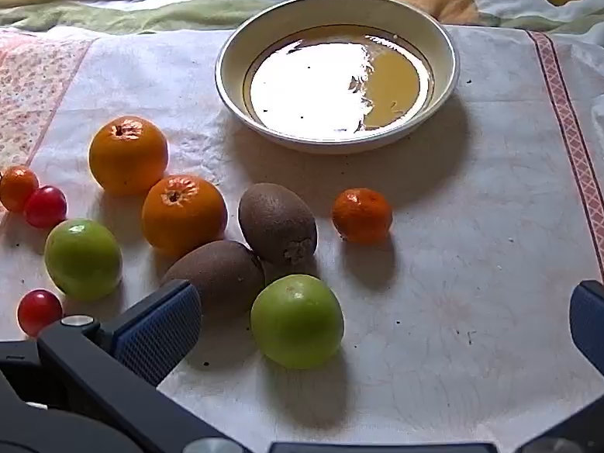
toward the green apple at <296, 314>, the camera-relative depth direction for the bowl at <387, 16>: closer
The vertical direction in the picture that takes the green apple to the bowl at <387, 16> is up.
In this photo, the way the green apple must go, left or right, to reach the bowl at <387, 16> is right.
